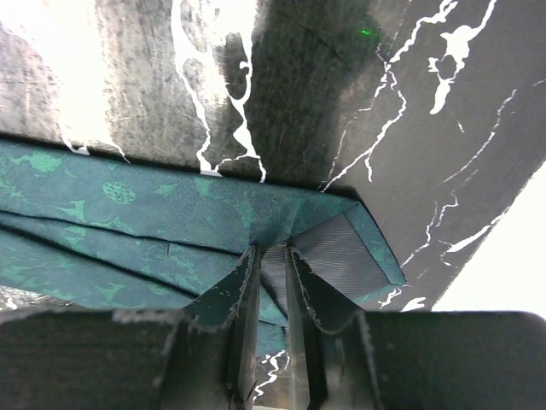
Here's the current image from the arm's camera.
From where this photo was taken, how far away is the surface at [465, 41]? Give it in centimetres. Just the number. 10.0
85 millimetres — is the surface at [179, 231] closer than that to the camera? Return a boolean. False
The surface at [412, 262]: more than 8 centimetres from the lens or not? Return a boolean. True
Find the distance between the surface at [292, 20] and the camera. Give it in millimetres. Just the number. 98
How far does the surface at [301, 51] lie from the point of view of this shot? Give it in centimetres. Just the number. 10.3
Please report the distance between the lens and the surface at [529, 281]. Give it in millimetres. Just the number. 161
